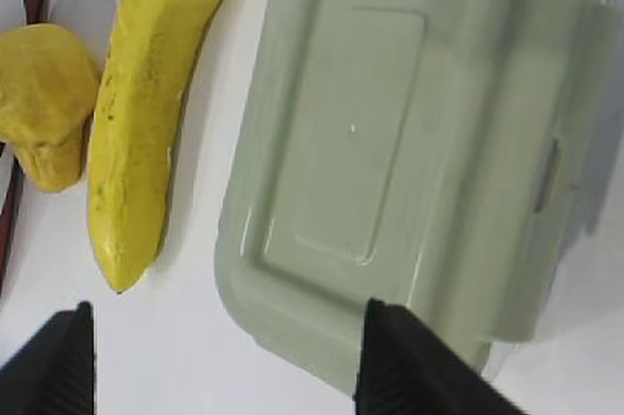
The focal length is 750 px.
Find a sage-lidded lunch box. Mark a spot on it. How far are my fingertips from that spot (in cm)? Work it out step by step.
Where the fingertips would meet: pixel (223, 358), depth ≈ 12.1 cm
Sage-lidded lunch box: pixel (437, 45), depth ≈ 19.8 cm
Ahead = object depth − fingertip depth = 19.8 − 12.1 = 7.7 cm
Right of the fingertips ≈ 5.5 cm
Down from the fingertips ≈ -6.6 cm
Straight-line distance = √(ahead² + right² + down²) = √(7.7² + 5.5² + (-6.6)²) = 11.5 cm
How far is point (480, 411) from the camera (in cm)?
8.6
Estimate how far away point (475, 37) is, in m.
0.189
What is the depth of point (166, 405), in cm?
35.8
